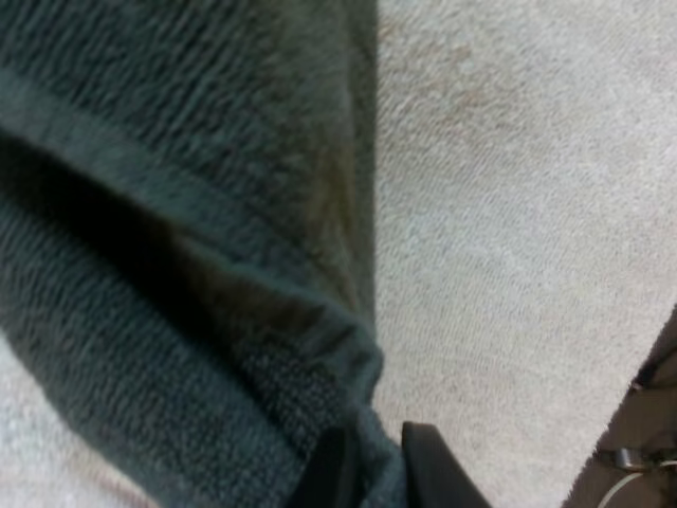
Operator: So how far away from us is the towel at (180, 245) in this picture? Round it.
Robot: 16 cm
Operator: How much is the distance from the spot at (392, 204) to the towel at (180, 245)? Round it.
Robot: 10 cm
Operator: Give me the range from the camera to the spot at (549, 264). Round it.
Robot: 29 cm
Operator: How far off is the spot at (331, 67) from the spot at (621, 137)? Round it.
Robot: 15 cm
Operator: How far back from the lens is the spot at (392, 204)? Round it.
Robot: 24 cm
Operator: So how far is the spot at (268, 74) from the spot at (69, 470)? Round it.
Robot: 16 cm
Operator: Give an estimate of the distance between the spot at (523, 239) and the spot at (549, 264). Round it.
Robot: 2 cm
